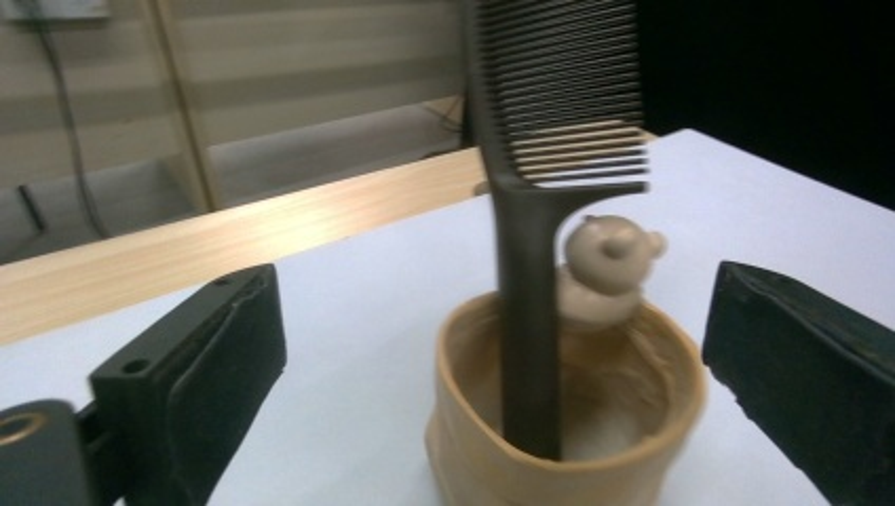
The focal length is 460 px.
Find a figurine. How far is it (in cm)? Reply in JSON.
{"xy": [613, 249], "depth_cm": 13.1}
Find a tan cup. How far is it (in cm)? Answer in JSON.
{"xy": [632, 365], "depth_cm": 15.4}
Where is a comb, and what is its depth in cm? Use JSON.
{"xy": [551, 49], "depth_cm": 13.2}
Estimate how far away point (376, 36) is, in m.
1.404
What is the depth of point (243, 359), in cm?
7.8
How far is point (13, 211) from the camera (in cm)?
134.3
